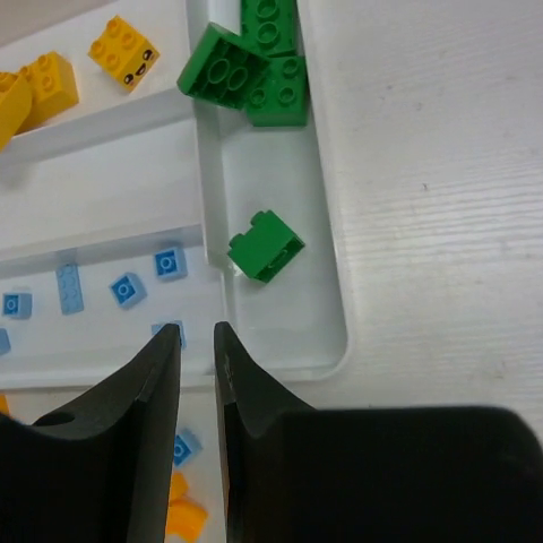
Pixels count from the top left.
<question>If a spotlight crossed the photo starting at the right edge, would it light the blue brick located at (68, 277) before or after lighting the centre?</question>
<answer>After</answer>
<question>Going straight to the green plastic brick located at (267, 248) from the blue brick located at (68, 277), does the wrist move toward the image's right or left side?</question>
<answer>Right</answer>
